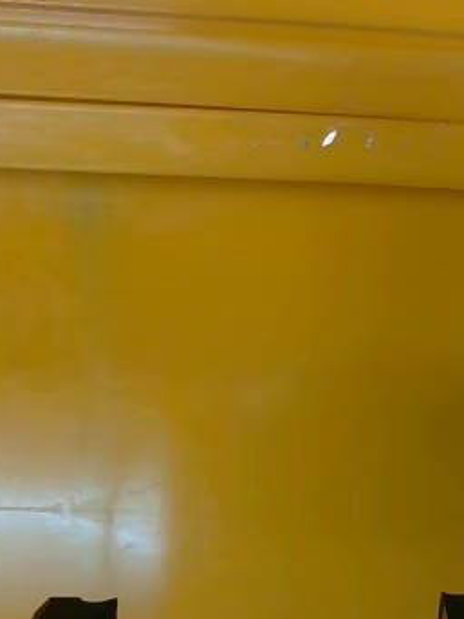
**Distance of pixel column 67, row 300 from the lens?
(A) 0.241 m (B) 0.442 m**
(A)

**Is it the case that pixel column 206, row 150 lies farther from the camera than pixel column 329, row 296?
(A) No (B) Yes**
(A)

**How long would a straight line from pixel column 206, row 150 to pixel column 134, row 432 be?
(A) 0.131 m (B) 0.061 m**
(A)

